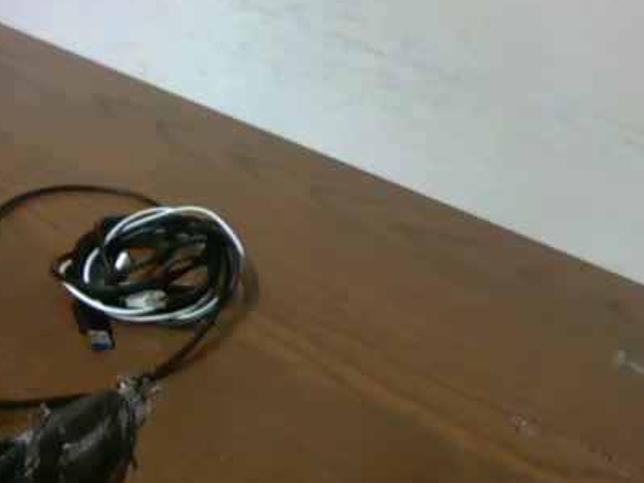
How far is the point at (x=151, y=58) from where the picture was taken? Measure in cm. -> Looking through the camera, the point at (x=151, y=58) is about 72.5 cm away.
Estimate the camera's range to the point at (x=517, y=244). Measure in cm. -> The point at (x=517, y=244) is at a depth of 57.0 cm.
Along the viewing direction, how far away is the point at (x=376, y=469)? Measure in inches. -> Looking through the camera, the point at (x=376, y=469) is about 11.3 in away.
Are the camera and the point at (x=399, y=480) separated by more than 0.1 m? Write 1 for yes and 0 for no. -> 1
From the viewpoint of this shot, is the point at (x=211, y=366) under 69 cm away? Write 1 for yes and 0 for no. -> 1
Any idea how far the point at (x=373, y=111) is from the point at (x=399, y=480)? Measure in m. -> The point at (x=373, y=111) and the point at (x=399, y=480) are 0.442 m apart.
